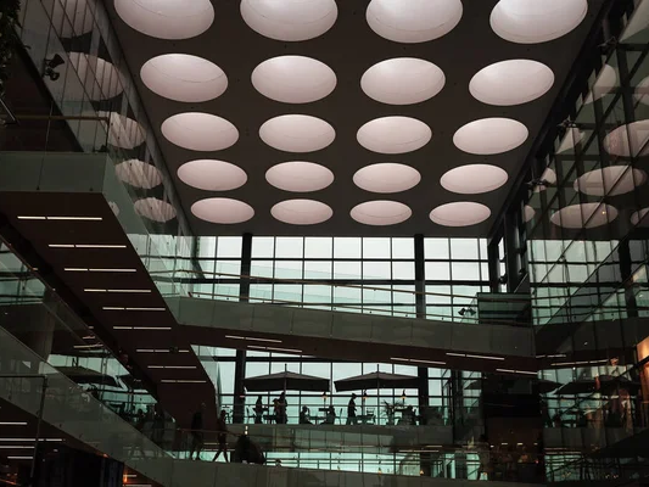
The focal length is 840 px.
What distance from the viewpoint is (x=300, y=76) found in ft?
90.0

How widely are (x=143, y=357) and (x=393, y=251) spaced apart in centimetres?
1641

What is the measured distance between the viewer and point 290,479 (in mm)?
24057

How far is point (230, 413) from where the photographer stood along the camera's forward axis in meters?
30.1

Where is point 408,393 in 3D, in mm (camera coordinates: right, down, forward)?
(4050, 7249, 40401)

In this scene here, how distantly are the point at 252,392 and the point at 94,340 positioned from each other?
23852 mm

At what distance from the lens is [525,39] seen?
977 inches

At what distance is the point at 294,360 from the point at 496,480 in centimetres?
1964

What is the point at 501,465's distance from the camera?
2389 centimetres

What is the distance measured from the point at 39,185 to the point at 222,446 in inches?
423

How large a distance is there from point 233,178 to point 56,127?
17.8 meters

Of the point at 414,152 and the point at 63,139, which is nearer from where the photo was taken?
the point at 63,139

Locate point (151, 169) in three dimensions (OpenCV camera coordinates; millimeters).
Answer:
(-4695, -2001, 22827)

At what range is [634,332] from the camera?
60.7 ft

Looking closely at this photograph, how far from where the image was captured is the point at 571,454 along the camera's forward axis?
22.2 metres

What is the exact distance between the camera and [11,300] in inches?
509

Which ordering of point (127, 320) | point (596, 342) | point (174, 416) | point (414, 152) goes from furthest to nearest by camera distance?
point (174, 416), point (414, 152), point (127, 320), point (596, 342)

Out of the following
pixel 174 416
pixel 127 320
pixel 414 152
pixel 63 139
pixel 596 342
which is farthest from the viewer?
pixel 174 416

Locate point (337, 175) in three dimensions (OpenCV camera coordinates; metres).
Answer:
(0.55, -2.75, 34.12)

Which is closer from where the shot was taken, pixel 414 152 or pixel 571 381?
pixel 571 381

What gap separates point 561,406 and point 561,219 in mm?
5422

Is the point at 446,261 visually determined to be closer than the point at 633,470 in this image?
No

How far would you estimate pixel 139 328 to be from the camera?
2653cm
